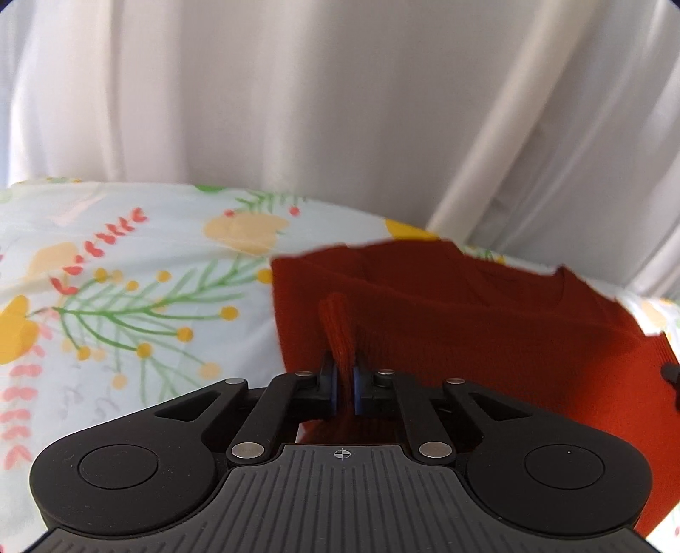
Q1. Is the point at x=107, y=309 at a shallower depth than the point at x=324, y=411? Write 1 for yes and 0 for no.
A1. 0

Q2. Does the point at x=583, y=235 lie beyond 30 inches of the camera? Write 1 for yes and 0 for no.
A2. 0

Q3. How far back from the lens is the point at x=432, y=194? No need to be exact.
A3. 13 inches.

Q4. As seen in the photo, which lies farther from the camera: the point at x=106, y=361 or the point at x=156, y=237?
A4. The point at x=156, y=237.

